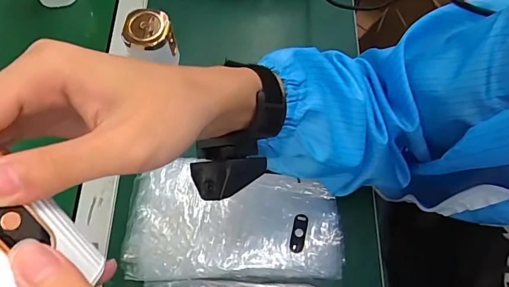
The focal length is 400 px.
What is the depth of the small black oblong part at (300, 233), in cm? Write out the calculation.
Endpoints: (302, 214), (295, 253)
Physical size ≈ 4.1 cm
Size in the image = √((302 - 295)² + (253 - 214)²) = 40 px
Distance from the camera = focal length · physical size / size in the image = 400 · 4.1 / 40 = 41.0 cm
